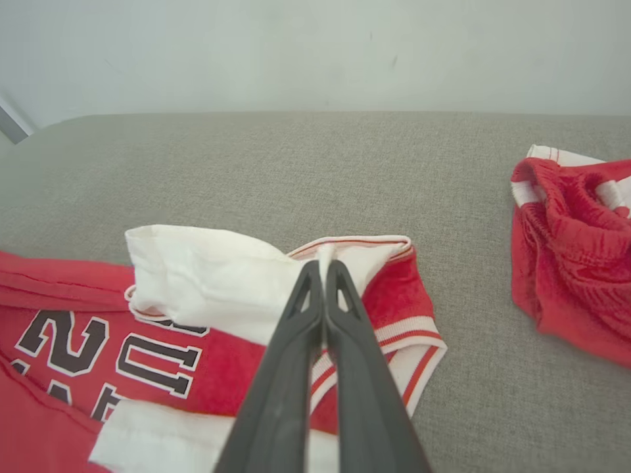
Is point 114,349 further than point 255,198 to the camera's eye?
No

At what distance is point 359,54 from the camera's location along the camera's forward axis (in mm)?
448

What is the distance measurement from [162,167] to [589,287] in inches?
14.01

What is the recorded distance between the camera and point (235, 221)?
0.837ft

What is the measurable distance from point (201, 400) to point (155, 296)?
72 millimetres

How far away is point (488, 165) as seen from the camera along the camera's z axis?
242mm

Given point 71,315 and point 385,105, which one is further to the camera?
point 385,105

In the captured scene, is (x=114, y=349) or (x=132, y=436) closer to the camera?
(x=132, y=436)

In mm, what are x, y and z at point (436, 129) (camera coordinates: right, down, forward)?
(111, -99, 292)

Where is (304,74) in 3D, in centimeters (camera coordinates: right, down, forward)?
(-1.7, -25.2, 50.3)

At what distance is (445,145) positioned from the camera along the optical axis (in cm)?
26.9

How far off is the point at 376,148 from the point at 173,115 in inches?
11.91

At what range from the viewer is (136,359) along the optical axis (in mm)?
202

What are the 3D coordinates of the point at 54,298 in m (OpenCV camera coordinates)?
(-0.186, 0.044, 0.234)

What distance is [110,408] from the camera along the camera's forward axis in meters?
0.189

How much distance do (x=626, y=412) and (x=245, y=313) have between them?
0.173 m

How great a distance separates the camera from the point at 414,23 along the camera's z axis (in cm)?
39.3

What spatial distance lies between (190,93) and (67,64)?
305mm

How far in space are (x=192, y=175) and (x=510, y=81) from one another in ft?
1.325

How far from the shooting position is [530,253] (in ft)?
0.596

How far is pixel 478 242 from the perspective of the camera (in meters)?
0.198

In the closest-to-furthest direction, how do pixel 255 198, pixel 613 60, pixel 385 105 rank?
pixel 255 198 → pixel 613 60 → pixel 385 105

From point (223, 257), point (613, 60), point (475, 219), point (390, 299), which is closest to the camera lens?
point (223, 257)
